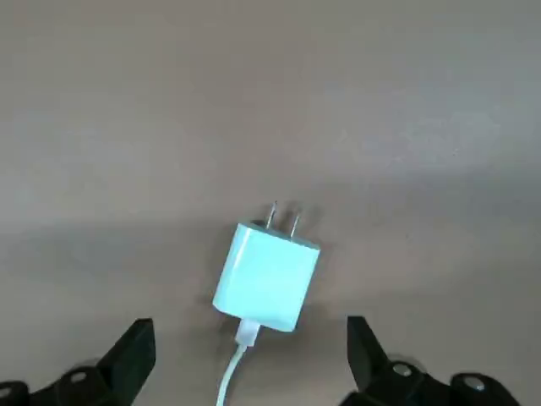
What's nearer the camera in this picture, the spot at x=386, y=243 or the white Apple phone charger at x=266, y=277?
The white Apple phone charger at x=266, y=277.
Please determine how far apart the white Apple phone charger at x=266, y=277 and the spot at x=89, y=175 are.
11.5cm.
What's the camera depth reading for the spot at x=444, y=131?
17.6cm.
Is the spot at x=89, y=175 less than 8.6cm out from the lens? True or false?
False.
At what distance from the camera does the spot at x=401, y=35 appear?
17.5cm.
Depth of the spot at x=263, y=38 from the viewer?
17.6cm.
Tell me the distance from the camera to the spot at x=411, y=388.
8.8cm.
